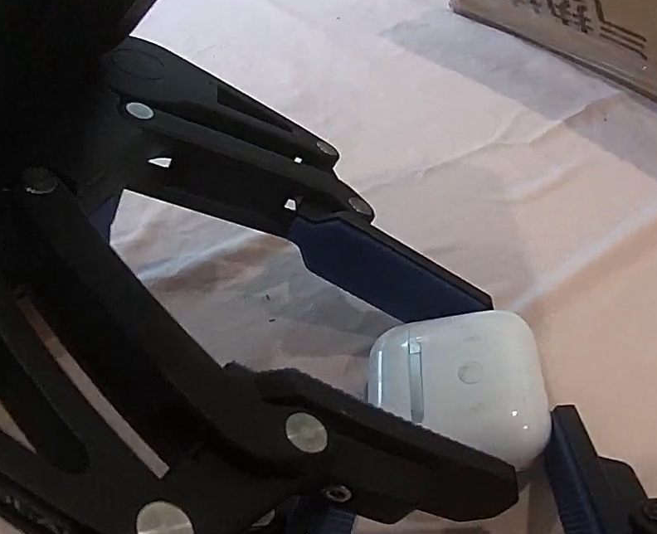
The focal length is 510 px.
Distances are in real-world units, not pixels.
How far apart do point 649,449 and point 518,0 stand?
0.224 metres

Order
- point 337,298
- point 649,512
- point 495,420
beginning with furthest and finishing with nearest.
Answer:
1. point 337,298
2. point 495,420
3. point 649,512

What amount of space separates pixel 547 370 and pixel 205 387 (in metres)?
0.098

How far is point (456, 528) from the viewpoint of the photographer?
109 millimetres

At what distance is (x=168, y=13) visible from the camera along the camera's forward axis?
424mm

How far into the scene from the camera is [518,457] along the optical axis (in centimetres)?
10.0

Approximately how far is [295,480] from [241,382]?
0.016 metres

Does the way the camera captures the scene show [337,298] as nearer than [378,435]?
No

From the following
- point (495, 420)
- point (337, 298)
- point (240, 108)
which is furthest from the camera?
point (337, 298)

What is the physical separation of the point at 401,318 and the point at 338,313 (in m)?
0.027

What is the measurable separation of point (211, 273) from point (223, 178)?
0.068 metres

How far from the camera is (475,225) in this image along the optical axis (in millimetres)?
170

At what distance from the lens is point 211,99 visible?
12.6cm

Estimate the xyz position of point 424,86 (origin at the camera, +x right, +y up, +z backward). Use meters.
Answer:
(0.044, 0.089, -0.237)

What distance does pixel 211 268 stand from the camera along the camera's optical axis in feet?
0.598

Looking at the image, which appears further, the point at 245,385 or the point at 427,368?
the point at 427,368

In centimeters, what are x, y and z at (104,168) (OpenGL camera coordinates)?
(-4.4, 1.8, -9.2)

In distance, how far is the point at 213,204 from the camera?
0.407 feet

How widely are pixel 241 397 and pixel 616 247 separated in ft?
0.448

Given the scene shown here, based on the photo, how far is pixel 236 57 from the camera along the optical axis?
0.309 metres

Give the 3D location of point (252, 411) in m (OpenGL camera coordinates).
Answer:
(-0.011, -0.020, -0.069)

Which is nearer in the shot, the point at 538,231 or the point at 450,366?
the point at 450,366

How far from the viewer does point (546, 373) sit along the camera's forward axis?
0.421 feet
